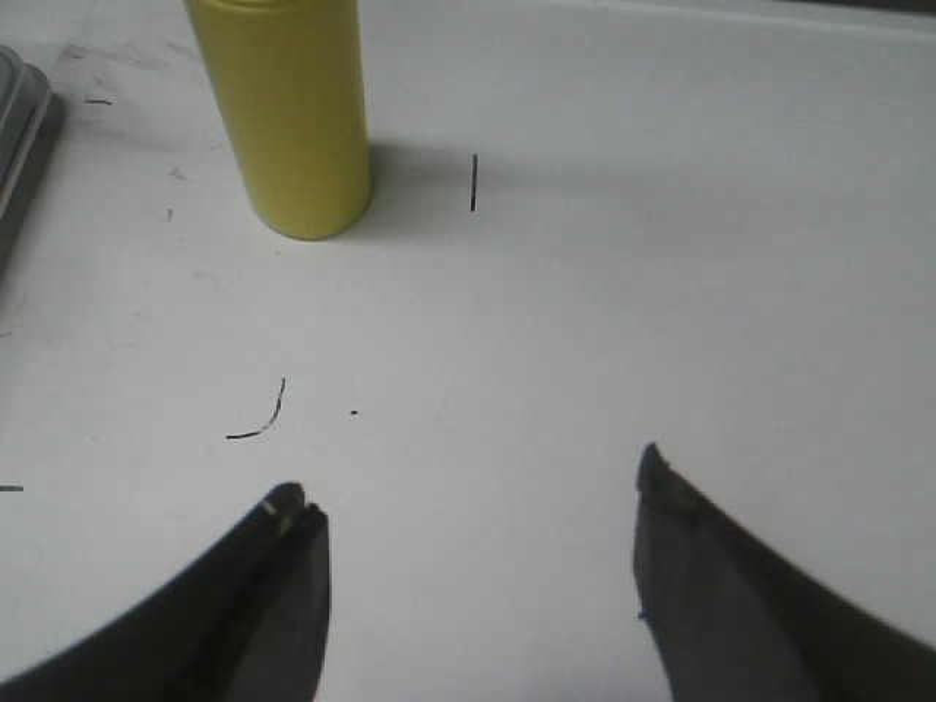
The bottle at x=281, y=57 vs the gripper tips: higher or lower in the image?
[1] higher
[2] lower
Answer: [1] higher
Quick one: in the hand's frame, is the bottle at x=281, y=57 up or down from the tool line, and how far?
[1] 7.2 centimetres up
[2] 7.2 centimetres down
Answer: [1] 7.2 centimetres up
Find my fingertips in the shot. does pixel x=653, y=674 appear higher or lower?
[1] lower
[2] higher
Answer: [1] lower
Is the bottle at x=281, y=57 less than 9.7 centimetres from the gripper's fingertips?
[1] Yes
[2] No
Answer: [2] No
